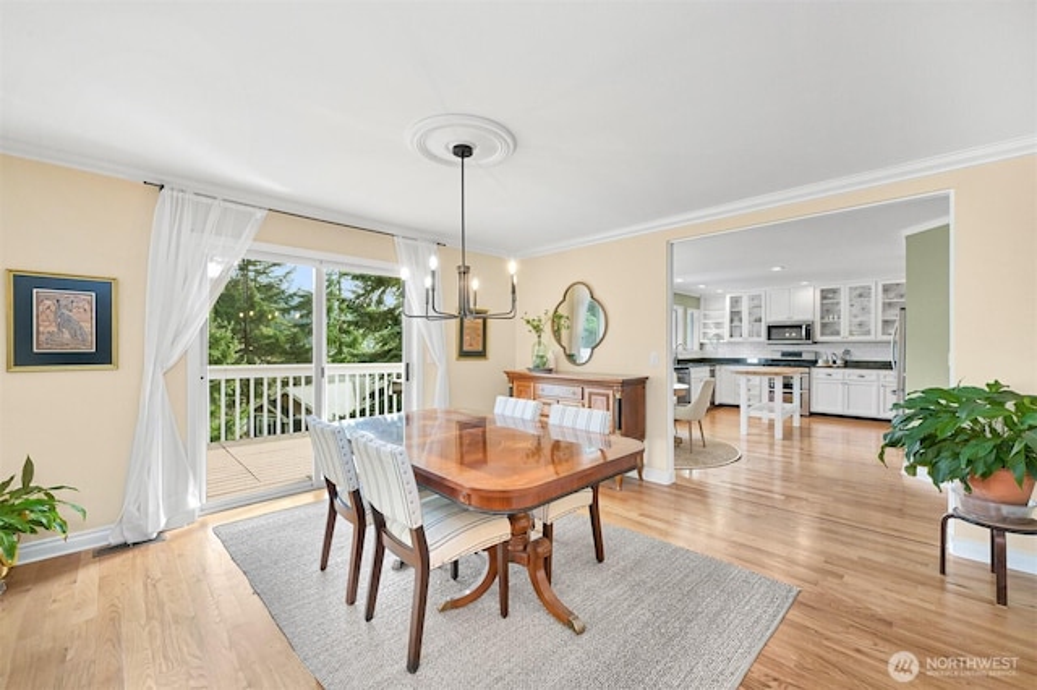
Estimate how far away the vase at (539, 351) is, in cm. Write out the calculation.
Endpoints: (540, 335), (539, 371)
Real size ≈ 38.8 cm
Apparent size = √((540 - 539)² + (371 - 335)²) = 36 px
Focal length ≈ 440 px
Distance from the camera = focal length × real size / apparent size = 440 × 38.8 / 36 = 474.2 cm
